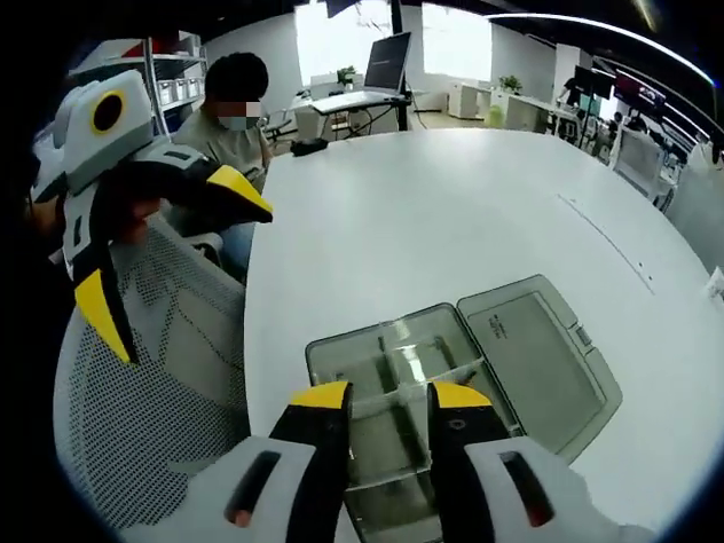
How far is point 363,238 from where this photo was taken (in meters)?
0.316

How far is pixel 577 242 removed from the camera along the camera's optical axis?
10.41 inches

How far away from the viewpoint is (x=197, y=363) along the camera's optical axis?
0.605 ft

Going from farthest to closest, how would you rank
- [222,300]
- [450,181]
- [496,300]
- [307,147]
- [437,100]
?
1. [437,100]
2. [307,147]
3. [450,181]
4. [222,300]
5. [496,300]

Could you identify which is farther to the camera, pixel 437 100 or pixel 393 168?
pixel 437 100

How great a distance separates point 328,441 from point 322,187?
1.427ft

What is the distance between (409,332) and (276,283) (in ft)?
0.566

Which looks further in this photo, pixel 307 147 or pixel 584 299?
pixel 307 147

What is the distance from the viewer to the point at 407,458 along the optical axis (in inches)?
5.49

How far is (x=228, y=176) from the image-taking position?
120 mm

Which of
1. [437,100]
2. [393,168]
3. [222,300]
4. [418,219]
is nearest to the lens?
[222,300]

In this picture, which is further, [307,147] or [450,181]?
[307,147]

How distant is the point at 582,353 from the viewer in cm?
14.4

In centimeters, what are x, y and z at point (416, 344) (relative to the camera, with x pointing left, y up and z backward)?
(-4.8, -6.5, -20.5)

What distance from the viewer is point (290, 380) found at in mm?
196

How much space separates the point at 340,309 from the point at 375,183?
10.63 inches

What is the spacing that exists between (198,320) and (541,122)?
15.764 ft

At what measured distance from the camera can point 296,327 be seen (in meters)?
0.236

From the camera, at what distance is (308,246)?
319 mm

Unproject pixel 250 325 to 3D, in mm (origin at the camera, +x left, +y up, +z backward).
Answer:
(124, -59, -242)

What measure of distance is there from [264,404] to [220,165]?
0.194 m

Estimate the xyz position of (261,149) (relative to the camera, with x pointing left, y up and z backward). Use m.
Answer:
(0.447, 0.530, -0.897)

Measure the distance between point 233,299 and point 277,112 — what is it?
14.129 ft
